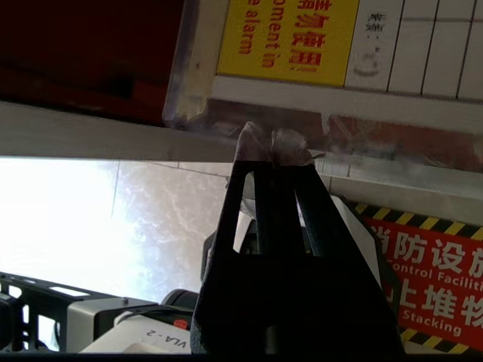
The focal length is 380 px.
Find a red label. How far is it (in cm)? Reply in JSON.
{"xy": [463, 275], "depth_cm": 109.1}
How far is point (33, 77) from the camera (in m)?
0.163
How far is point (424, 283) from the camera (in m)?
1.138
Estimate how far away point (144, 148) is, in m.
0.207
